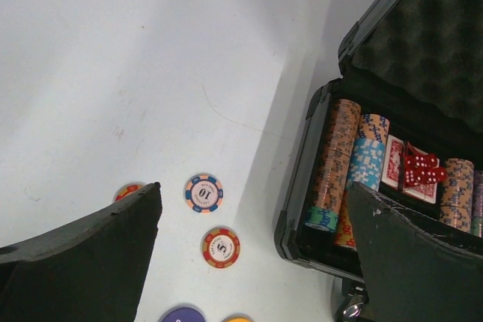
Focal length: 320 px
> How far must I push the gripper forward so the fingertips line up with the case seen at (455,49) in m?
0.228 metres.
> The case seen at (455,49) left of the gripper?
no
